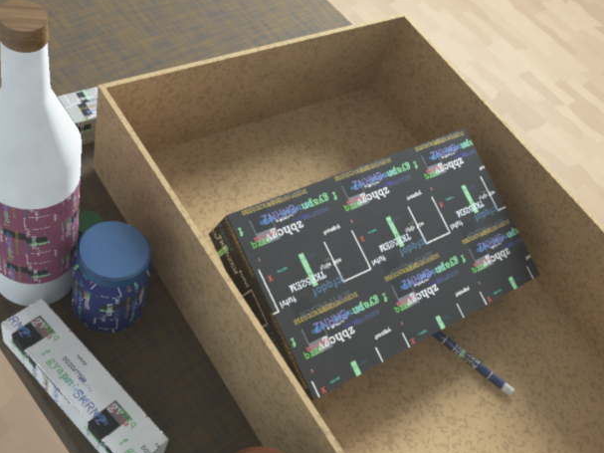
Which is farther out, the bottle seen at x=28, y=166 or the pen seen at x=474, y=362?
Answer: The pen
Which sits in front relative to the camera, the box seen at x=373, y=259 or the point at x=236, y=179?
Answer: The box seen at x=373, y=259
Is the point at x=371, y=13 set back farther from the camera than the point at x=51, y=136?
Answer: Yes
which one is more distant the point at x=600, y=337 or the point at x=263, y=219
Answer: The point at x=600, y=337
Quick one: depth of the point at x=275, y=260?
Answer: 64.8 centimeters
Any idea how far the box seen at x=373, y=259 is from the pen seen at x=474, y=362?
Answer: 16.3 centimeters
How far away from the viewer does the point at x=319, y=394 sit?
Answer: 62.4 centimeters
